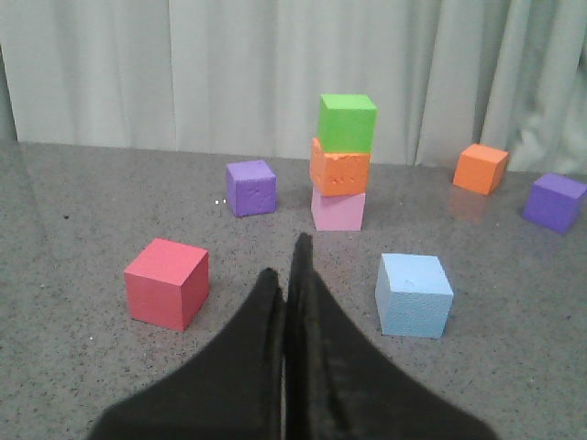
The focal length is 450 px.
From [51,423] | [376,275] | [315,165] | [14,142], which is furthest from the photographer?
[14,142]

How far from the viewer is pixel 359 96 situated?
594mm

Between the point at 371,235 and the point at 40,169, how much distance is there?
55.4cm

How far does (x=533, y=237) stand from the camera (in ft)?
2.123

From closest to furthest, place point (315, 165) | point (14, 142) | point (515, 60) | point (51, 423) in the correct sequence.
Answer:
point (51, 423) → point (315, 165) → point (515, 60) → point (14, 142)

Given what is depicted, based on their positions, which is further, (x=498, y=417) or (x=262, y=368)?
(x=498, y=417)

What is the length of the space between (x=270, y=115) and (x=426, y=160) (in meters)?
0.299

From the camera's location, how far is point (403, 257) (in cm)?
48.4

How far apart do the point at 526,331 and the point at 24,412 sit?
480 millimetres

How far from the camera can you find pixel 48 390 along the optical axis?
1.268 feet

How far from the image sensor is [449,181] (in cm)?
79.9

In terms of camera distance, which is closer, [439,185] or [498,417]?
[498,417]

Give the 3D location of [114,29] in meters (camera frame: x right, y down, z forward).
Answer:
(-0.295, -0.279, 0.744)

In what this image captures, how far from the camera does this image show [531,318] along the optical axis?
498 mm

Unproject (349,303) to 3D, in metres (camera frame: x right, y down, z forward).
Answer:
(0.062, 0.116, 0.500)

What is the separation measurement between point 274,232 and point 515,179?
0.479 meters

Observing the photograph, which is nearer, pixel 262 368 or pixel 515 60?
pixel 262 368

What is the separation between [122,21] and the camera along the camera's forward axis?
0.737m

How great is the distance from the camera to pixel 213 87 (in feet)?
2.555

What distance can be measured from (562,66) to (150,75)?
2.256 feet

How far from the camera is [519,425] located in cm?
38.1

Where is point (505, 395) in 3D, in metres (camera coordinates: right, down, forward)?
(0.190, 0.176, 0.407)

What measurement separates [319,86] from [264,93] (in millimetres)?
96
